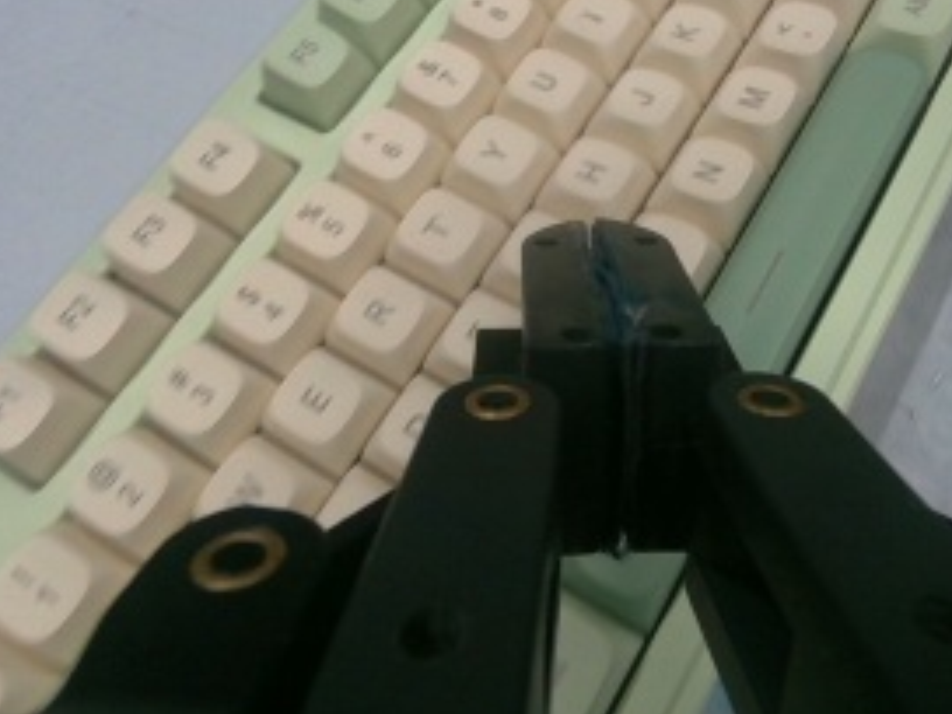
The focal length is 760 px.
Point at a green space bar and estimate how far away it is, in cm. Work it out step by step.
Position in the image: (831, 180)
Edges: (771, 182), (858, 227)
Size in pixels = √((858 - 771)² + (227 - 182)²) = 98 px
True size ≈ 1.7 cm
Depth = focal length × true size / size in pixels = 760 × 1.7 / 98 = 13.2 cm
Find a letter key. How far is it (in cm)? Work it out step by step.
Position in the image: (509, 162)
Edges: (464, 142), (538, 188)
Size in pixels = √((538 - 464)² + (188 - 142)²) = 87 px
True size ≈ 1.7 cm
Depth = focal length × true size / size in pixels = 760 × 1.7 / 87 = 14.9 cm
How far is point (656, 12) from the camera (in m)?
0.16
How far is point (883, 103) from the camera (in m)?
0.14
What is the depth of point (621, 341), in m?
0.09
